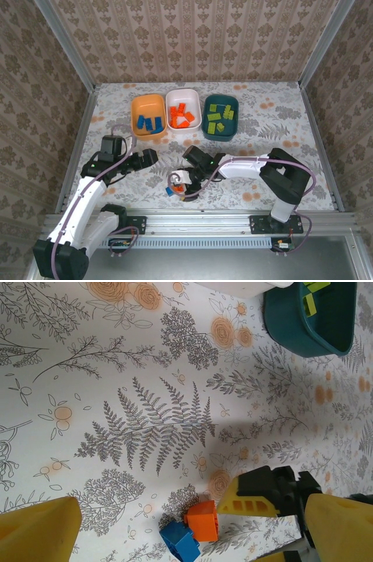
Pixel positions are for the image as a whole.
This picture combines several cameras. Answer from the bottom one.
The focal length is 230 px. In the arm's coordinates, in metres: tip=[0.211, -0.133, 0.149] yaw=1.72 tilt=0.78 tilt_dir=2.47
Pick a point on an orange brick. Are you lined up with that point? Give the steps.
Orange brick: at (203, 520)
Where the gripper would land, going straight down: (103, 468)
Offset right in the picture ≈ 0.097 m
Offset up in the picture ≈ -0.062 m
Picture right, in the arm's axes = (cos(yaw), sin(yaw)) = (cos(1.72), sin(1.72)) = (-0.149, 0.989)
Picture up, in the arm's axes = (-sin(yaw), cos(yaw)) = (-0.989, -0.149)
Move = offset right * picture right + offset up * picture up = 0.097 * (-0.149, 0.989) + (-0.062) * (-0.989, -0.149) = (0.047, 0.105) m
Target = tip + move = (0.211, -0.133) + (0.047, 0.105) = (0.258, -0.028) m
Length of the move = sqrt(0.047^2 + 0.105^2) = 0.115 m
Lined up (within 0.02 m)? 0.115 >= 0.02, so no
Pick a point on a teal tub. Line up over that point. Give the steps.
Teal tub: at (311, 334)
Where the gripper would land, going straight down: (103, 468)
Offset right in the picture ≈ 0.246 m
Offset up in the picture ≈ 0.156 m
Picture right, in the arm's axes = (cos(yaw), sin(yaw)) = (cos(1.72), sin(1.72)) = (-0.149, 0.989)
Picture up, in the arm's axes = (-sin(yaw), cos(yaw)) = (-0.989, -0.149)
Move = offset right * picture right + offset up * picture up = 0.246 * (-0.149, 0.989) + 0.156 * (-0.989, -0.149) = (-0.191, 0.220) m
Target = tip + move = (0.211, -0.133) + (-0.191, 0.220) = (0.020, 0.087) m
Length of the move = sqrt((-0.191)^2 + 0.220^2) = 0.291 m
Lined up before the move (within 0.02 m)? 0.291 >= 0.02, so no
